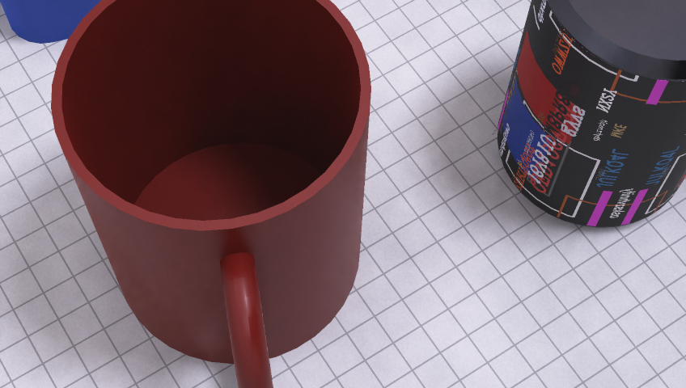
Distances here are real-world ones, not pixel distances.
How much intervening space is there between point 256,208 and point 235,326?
12.0 cm

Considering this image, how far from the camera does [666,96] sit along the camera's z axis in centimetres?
33.9

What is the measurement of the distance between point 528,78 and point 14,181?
19.8cm

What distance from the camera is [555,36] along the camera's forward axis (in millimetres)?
346

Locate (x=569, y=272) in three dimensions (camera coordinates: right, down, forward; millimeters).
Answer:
(84, 29, 417)

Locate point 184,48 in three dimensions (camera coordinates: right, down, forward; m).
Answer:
(-0.053, -0.049, 0.374)

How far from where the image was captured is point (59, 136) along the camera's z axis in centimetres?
31.3

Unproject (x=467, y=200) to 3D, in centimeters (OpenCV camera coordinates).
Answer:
(4.8, 0.2, 43.0)

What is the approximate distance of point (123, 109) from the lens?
377mm

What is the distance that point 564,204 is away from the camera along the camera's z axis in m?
0.412

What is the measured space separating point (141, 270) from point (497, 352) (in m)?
0.137

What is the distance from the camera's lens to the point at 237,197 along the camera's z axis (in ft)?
1.394

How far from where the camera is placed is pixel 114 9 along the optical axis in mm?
336

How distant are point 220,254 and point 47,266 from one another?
12.6 centimetres

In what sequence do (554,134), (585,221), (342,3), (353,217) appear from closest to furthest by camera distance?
(353,217)
(554,134)
(585,221)
(342,3)

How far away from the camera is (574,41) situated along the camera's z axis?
338mm

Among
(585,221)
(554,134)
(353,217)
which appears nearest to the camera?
(353,217)

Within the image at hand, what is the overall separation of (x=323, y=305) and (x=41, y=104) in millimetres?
148

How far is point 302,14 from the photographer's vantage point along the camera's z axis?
34.7 centimetres

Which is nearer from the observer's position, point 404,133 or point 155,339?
point 155,339

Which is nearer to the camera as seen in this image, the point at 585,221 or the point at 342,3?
the point at 585,221

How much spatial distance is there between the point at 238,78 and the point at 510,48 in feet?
0.417

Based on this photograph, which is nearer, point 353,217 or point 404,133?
point 353,217
